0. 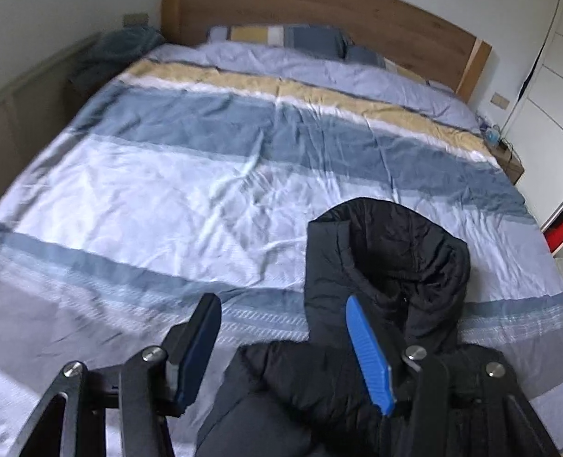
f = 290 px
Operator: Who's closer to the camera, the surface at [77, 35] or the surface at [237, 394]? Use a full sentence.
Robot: Of the surface at [77, 35] and the surface at [237, 394], the camera is closer to the surface at [237, 394].
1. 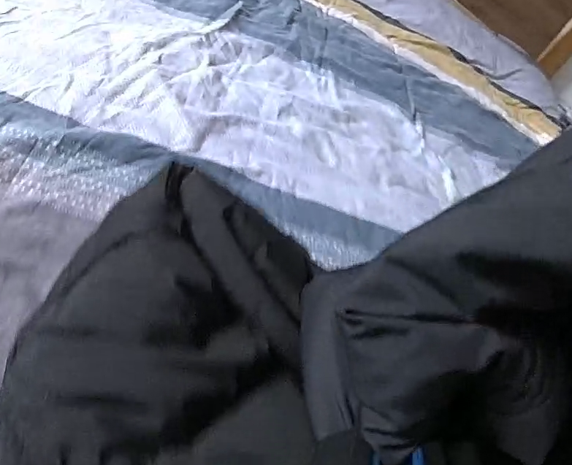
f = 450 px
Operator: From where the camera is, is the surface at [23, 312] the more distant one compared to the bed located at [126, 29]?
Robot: No.
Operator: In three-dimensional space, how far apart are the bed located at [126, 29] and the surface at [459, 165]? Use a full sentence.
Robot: The bed located at [126, 29] and the surface at [459, 165] sit about 53.3cm from each other.
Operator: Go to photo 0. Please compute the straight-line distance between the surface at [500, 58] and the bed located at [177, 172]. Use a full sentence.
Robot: Between the surface at [500, 58] and the bed located at [177, 172], the distance is 195.0cm.
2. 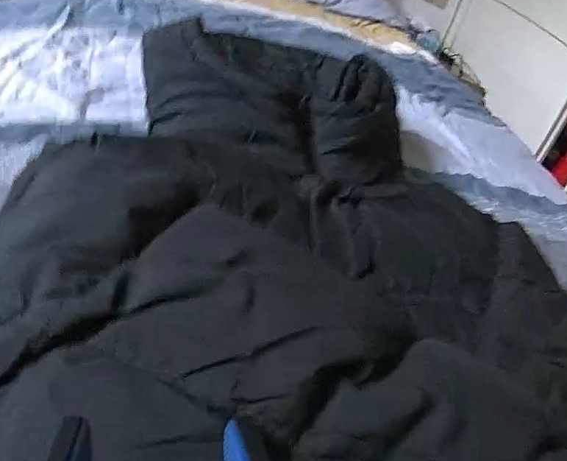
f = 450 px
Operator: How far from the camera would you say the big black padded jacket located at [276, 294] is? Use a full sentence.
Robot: The big black padded jacket located at [276, 294] appears at a camera distance of 18.8cm.
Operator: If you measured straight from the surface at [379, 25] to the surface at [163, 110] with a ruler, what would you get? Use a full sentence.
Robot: The direct distance between the surface at [379, 25] and the surface at [163, 110] works out to 117.9cm.
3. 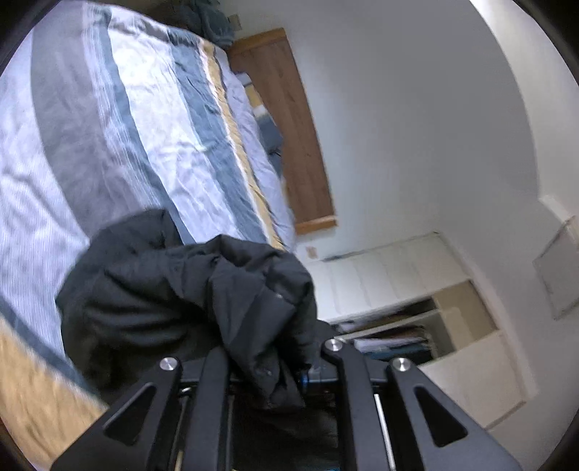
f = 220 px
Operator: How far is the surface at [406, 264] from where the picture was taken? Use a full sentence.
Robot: The picture puts the surface at [406, 264] at a depth of 213.9cm.
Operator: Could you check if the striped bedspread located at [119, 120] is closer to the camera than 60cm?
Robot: Yes.
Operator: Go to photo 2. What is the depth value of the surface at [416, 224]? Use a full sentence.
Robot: Along the camera's viewing axis, the surface at [416, 224] is 40.5cm out.
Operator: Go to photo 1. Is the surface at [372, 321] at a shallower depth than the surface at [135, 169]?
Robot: Yes.
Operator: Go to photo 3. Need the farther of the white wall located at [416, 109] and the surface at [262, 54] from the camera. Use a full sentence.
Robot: Measured from the camera, the farther of the white wall located at [416, 109] and the surface at [262, 54] is the white wall located at [416, 109].
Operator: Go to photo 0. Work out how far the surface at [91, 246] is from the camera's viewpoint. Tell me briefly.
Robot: The surface at [91, 246] appears at a camera distance of 41.5cm.
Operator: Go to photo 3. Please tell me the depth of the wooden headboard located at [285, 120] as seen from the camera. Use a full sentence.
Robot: In camera coordinates, the wooden headboard located at [285, 120] has a depth of 152.7cm.
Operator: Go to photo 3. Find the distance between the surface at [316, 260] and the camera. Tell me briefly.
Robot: The surface at [316, 260] is at a depth of 252.5cm.
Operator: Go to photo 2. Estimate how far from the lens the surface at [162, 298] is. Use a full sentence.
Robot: In camera coordinates, the surface at [162, 298] has a depth of 17.8cm.
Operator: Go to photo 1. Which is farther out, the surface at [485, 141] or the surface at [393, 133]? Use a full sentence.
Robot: Between the surface at [485, 141] and the surface at [393, 133], the one lying at greater depth is the surface at [485, 141].
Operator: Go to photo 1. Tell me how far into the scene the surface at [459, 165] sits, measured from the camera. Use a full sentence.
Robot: The camera sees the surface at [459, 165] at a depth of 66.9cm.
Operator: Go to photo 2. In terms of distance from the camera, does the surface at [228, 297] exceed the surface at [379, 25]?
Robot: No.
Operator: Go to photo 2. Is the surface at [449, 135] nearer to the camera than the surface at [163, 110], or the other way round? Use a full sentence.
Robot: Between the surface at [163, 110] and the surface at [449, 135], the one more in the foreground is the surface at [163, 110].
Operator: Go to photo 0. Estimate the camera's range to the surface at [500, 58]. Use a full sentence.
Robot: Along the camera's viewing axis, the surface at [500, 58] is 114.5cm out.
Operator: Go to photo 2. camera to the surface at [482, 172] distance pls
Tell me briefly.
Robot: The surface at [482, 172] sits 70.8cm from the camera.
